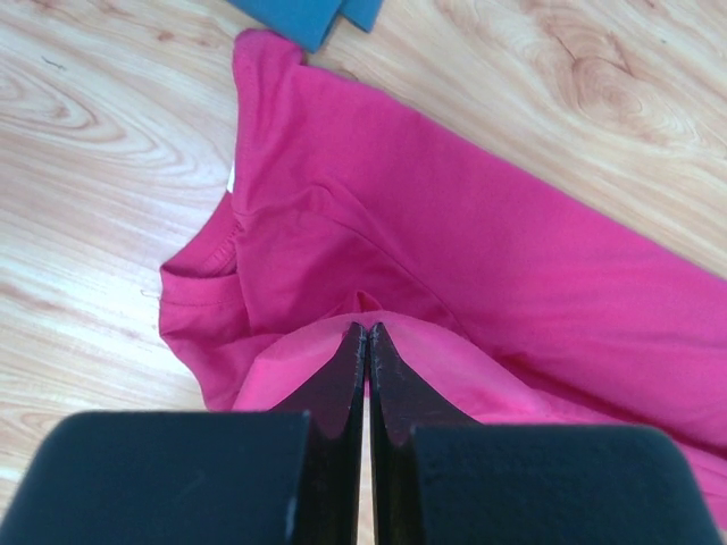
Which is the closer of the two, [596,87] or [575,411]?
[596,87]

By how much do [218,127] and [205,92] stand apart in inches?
0.87

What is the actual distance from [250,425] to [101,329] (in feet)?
1.038

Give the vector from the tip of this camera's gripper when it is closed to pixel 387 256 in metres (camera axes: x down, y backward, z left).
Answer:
(-0.034, -0.159, -0.013)

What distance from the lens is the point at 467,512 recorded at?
0.029 metres

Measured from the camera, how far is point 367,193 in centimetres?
29.6

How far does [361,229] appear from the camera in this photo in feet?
0.981

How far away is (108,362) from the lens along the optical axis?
0.303 m

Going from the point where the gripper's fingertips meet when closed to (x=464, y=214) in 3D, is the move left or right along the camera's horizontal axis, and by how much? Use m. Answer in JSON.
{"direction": "right", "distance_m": 0.066}

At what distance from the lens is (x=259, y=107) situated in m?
0.255

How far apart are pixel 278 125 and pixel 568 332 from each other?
0.262 meters

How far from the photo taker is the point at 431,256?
316mm

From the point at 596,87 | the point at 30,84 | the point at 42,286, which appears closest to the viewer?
the point at 30,84

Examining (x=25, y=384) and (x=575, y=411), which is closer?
(x=25, y=384)

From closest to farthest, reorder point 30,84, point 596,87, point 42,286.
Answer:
point 30,84 < point 42,286 < point 596,87

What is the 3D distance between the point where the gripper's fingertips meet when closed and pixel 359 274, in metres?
0.161

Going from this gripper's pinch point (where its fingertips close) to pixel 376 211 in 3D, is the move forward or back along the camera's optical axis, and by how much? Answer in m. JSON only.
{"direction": "forward", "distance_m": 0.151}

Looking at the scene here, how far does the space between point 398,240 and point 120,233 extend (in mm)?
182

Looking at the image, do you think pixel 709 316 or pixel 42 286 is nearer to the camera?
pixel 42 286

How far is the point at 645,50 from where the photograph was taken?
1.010 feet

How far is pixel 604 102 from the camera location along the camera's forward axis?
312 millimetres

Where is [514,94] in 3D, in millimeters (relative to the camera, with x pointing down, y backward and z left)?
(-124, -302, -98)

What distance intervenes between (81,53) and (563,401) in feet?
1.354

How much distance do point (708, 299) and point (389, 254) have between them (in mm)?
272

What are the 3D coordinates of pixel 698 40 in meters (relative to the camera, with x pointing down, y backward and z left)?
(-0.167, -0.311, -0.232)

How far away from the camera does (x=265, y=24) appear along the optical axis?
0.254m

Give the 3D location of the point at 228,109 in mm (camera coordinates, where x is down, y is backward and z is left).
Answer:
(-105, -278, 90)
